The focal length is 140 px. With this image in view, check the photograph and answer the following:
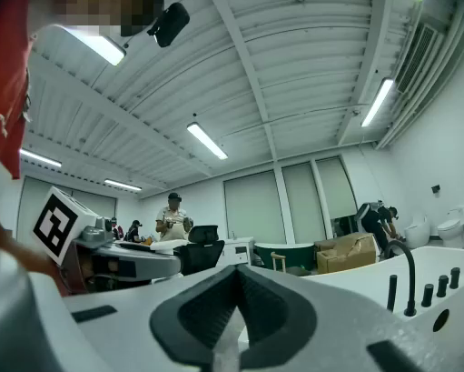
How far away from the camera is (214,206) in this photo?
3939 millimetres

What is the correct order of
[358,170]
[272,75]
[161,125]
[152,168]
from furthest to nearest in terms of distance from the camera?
[152,168]
[358,170]
[161,125]
[272,75]

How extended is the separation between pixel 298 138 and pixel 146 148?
342.8cm

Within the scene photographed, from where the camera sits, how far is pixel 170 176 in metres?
4.19

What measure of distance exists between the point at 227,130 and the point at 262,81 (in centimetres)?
111.3

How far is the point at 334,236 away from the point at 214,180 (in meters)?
3.57

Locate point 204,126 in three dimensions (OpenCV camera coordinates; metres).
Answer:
(-0.496, -1.098, 2.409)

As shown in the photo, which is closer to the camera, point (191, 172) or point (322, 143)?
point (322, 143)

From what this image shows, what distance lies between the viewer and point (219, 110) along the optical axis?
2.11 metres

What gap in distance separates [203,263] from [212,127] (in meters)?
2.24

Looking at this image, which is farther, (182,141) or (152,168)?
(152,168)

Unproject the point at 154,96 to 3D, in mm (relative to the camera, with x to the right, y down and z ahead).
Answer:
(-1100, -1292, 1666)

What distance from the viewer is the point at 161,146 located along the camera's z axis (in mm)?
2453

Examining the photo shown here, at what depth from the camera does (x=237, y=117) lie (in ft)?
7.54

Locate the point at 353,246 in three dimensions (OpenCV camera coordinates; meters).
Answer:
(1.675, 0.803, 1.386)

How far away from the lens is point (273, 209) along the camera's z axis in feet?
11.03

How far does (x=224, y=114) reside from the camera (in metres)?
2.22

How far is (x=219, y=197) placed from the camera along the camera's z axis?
3955mm

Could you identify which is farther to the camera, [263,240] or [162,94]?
[263,240]

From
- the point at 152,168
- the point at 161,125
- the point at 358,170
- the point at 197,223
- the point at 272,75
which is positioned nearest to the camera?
the point at 272,75

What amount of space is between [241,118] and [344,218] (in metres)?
3.18

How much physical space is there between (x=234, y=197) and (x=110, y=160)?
3.48m

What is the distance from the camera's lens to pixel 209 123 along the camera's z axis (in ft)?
7.76
